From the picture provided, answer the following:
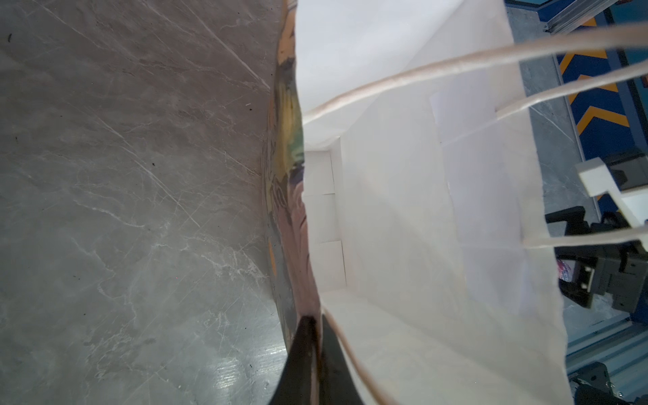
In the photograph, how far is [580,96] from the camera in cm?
60.7

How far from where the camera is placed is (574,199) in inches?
20.55

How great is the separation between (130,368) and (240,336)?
0.127m

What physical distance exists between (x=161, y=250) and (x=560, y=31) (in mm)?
1043

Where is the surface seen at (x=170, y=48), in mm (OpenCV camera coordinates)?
(-220, -212, 340)

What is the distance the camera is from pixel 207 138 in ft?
1.096

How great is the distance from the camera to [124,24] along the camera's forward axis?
1.076 ft

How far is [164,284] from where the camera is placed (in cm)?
29.4

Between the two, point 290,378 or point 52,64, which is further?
point 52,64

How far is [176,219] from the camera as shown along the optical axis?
308 millimetres

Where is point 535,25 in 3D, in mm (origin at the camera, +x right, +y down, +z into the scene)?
(559, -413, 578)

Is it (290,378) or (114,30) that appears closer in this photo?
(290,378)

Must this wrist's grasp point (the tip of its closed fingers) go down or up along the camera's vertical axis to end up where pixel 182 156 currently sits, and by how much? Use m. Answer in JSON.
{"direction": "up", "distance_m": 0.107}

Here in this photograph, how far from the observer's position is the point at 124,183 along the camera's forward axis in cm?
29.9

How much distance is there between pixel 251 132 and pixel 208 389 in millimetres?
332

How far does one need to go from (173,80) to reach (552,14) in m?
0.927

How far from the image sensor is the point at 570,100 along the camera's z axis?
625mm

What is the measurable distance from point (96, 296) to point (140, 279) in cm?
4.8

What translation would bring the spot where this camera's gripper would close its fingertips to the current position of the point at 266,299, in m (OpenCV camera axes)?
(-0.070, 0.082, 0.229)

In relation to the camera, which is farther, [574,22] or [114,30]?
[574,22]

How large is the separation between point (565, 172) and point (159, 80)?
32.99 inches

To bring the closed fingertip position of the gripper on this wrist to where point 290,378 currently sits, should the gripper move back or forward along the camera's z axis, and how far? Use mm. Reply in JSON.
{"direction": "back", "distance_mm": 30}

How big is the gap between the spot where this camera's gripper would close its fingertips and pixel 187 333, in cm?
28.2

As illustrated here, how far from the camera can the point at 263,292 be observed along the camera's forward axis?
1.058 ft

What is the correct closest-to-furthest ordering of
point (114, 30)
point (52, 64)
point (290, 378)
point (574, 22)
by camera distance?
point (290, 378) → point (52, 64) → point (114, 30) → point (574, 22)

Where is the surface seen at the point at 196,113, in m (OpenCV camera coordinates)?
(-0.177, -0.118, 0.335)

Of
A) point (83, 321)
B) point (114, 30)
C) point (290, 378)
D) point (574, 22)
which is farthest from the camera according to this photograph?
point (574, 22)
